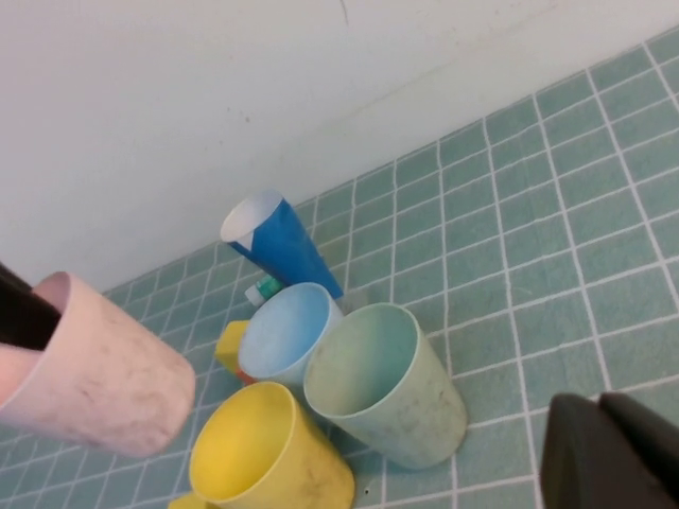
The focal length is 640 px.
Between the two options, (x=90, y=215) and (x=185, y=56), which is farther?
(x=90, y=215)

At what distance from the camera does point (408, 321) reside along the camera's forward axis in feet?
1.152

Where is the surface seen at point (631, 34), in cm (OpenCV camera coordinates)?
(23.2, -17.7, 49.9)

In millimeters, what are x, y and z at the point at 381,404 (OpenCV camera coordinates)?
(25, 70, 317)

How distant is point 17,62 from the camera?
0.587 m

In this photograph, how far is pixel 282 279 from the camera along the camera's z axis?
47.7cm

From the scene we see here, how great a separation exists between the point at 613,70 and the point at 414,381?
325 millimetres

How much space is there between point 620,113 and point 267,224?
0.866 feet

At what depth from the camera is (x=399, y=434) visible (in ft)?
1.097

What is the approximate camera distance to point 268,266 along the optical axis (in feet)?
1.521

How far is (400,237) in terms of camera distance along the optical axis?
515mm

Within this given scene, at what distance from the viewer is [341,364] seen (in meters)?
0.390

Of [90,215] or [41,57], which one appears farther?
[90,215]

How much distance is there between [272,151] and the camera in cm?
62.0

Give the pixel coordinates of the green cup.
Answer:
(388, 386)

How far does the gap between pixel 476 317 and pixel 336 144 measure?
0.836ft

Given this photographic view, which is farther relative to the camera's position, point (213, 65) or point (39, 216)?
point (39, 216)

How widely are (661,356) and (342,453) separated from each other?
0.199 m
